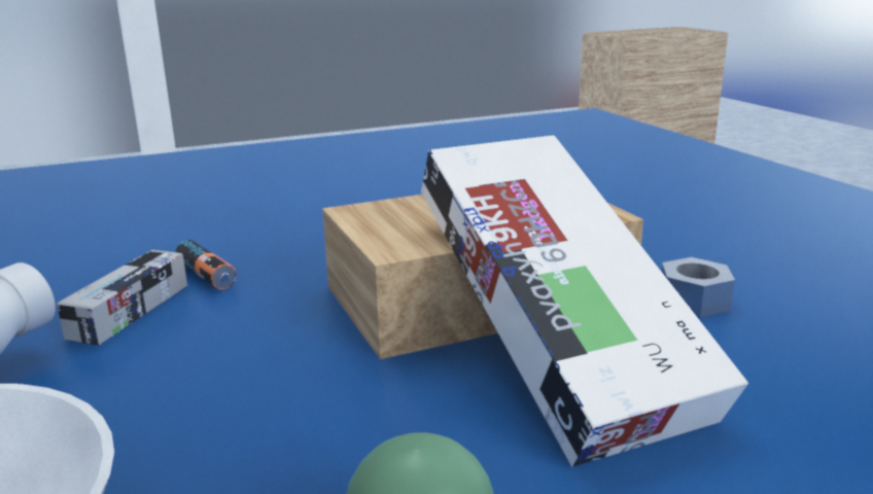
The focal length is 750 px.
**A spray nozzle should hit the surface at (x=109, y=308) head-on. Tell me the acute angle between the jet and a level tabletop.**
0 degrees.

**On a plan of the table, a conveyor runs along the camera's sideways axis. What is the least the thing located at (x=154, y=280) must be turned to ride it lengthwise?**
73 degrees.

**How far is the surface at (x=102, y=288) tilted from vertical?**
90 degrees.

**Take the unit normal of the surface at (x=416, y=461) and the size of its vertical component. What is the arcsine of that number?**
77 degrees.

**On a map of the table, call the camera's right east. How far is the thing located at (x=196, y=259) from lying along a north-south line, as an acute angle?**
39 degrees.

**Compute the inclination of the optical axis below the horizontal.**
21 degrees.

